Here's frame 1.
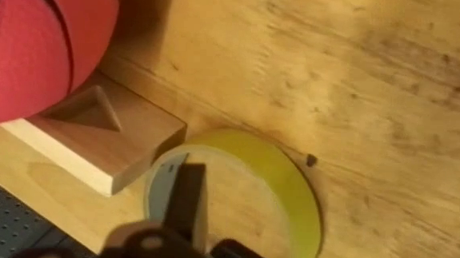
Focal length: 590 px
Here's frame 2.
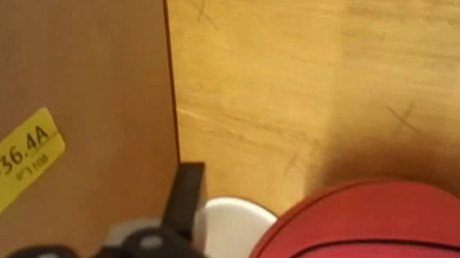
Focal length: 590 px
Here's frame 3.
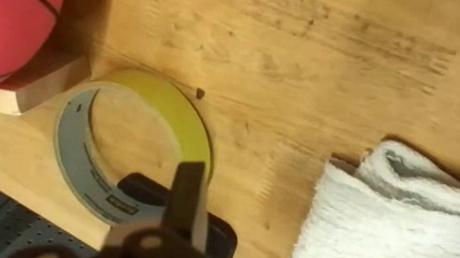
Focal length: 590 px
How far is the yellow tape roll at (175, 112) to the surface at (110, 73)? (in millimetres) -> approximately 53 millimeters
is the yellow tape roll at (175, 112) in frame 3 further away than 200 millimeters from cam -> yep
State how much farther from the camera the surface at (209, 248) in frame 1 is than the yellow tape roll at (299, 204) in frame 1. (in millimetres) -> approximately 67 millimeters
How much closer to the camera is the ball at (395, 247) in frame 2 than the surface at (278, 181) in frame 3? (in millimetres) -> 105 millimeters
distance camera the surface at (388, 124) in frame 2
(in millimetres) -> approximately 260 millimeters
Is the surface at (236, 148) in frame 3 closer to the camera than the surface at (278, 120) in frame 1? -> nope
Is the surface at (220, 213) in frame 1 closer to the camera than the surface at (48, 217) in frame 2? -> nope
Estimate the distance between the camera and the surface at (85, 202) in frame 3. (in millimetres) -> approximately 325 millimeters
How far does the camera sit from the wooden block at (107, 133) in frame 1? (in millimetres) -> approximately 268 millimeters
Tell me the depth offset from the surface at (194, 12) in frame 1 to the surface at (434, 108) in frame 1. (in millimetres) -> approximately -44 millimeters
